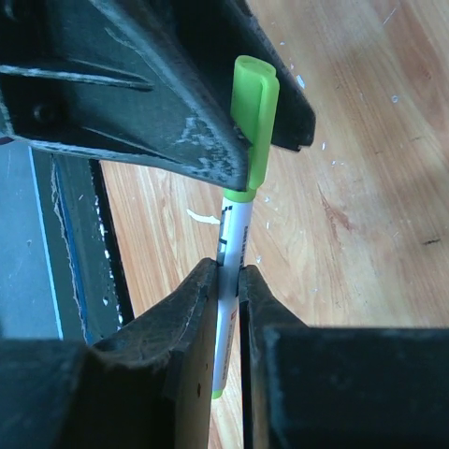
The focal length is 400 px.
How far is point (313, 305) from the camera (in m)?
0.209
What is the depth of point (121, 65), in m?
0.111
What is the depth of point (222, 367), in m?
0.158
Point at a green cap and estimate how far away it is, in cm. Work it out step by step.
Location: (255, 83)
Endpoints: (245, 202), (258, 59)
Size in the image = sqrt((258 - 245)**2 + (202 - 59)**2) = 144 px
Actual size ~ 4.1 cm
Depth = focal length * actual size / size in the image = 400 * 4.1 / 144 = 11.4 cm
